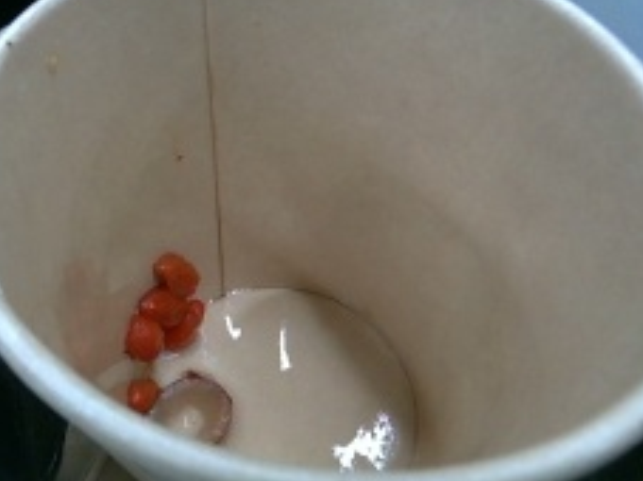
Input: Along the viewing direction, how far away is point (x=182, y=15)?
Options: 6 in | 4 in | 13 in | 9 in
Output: 4 in
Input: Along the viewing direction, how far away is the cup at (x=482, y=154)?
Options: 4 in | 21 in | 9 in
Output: 4 in
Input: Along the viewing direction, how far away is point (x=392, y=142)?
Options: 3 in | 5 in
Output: 5 in
